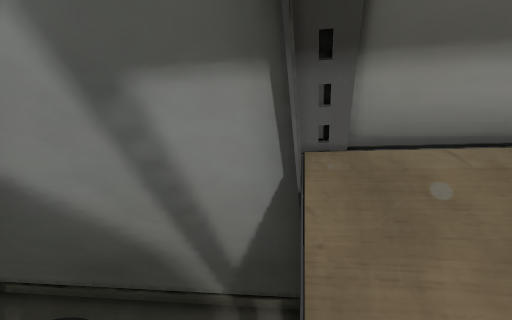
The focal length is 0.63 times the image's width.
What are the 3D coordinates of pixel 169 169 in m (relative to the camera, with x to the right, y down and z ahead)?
(-0.087, 0.009, 0.325)

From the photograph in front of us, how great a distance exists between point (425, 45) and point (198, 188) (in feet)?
0.808

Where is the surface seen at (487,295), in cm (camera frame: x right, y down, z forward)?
(12.7, 7.4, 17.8)

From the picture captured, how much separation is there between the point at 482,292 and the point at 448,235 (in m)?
0.035

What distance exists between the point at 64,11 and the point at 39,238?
44.9cm

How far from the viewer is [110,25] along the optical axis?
0.201 meters

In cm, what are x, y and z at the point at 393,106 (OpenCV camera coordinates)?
(9.9, -3.8, 23.3)

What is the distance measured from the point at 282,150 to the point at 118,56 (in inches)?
5.78

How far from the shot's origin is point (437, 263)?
0.631ft

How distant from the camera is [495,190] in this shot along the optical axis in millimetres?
214

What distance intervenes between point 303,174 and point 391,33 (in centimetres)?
11.1

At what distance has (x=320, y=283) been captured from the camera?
195 mm

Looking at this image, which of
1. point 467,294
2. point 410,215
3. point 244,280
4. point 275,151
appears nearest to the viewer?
point 467,294

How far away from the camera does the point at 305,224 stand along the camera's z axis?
220 mm

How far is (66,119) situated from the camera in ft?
0.909

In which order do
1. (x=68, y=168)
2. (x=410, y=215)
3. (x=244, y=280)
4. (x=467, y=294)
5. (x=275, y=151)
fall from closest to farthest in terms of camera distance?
(x=467, y=294)
(x=410, y=215)
(x=275, y=151)
(x=68, y=168)
(x=244, y=280)

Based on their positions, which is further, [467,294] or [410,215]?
[410,215]

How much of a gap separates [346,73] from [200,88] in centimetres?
10.3

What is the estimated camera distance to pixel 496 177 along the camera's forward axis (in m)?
0.220

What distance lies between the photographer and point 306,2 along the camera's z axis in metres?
0.166

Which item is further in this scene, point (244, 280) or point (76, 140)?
point (244, 280)

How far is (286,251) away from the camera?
469 mm
